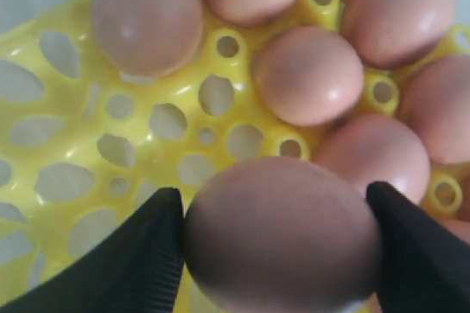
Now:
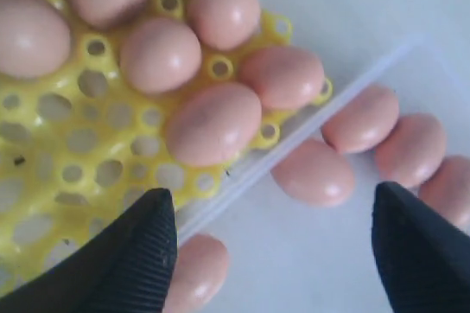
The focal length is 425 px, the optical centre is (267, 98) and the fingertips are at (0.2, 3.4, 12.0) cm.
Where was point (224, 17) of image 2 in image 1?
[467, 124]
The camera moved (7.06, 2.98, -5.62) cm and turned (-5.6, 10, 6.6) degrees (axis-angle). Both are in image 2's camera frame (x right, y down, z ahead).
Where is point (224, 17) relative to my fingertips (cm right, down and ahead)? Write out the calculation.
Match in image 1: (467, 124)
Lens distortion: small
Without the rotation = (467, 124) rotated by (5.6, -10, -6.6) degrees = (382, 64)
Disparity in x = 382 - 224 = 158 px
Pixels from centre = 382 - 267 = 115 px
Depth = (focal length * move right - pixels from centre * move ahead) / disparity = (425 * 7.06 - 115 * (-5.62)) / 158 = (3000.5 - (-646.3)) / 158 = 3646.8 / 158 = 23.1 cm
Right of the camera = (x - centre x) * depth / focal length = (224 - 267) * 23.1 / 425 = -2.3 cm
Down from the camera = (y - centre y) * depth / focal length = (17 - 98) * 23.1 / 425 = -4.4 cm
From the fingertips = (right, down, depth) - fingertips = (-2.3, -4.4, 23.1) - (0.2, 3.4, 12.0) = (-2.5, -7.8, 11.1) cm
Between the fingers? no
